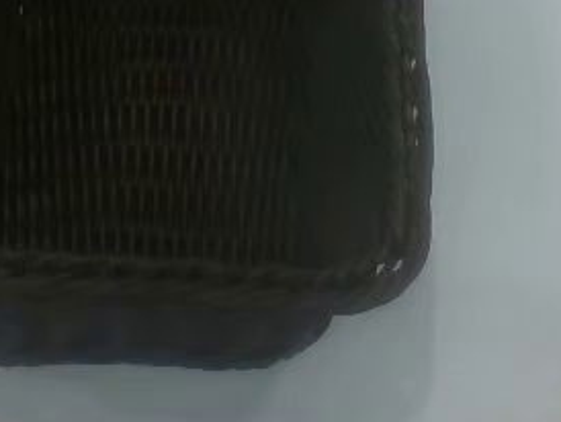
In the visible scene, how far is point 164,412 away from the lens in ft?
1.540

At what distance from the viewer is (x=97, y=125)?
1.751ft

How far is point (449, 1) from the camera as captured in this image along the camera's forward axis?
61.5 centimetres

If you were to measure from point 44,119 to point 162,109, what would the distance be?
52 millimetres

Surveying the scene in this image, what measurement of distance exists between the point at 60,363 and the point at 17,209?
0.229ft

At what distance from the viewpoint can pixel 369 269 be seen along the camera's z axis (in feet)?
1.305

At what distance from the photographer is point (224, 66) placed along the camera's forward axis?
0.561 m

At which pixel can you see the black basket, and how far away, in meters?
[148,41], 0.566 meters

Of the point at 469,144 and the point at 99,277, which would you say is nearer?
the point at 99,277

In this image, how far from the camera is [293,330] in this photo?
1.437 feet

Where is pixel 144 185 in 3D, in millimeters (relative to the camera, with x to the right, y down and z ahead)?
(-56, -10, 514)

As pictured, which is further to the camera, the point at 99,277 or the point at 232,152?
the point at 232,152

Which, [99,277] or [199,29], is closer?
[99,277]

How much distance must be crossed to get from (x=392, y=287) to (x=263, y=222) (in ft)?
0.387

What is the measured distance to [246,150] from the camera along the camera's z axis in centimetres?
53.1

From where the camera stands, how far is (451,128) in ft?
1.852

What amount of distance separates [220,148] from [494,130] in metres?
0.126

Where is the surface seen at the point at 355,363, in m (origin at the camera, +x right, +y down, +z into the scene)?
(0.028, 0.058, 0.487)
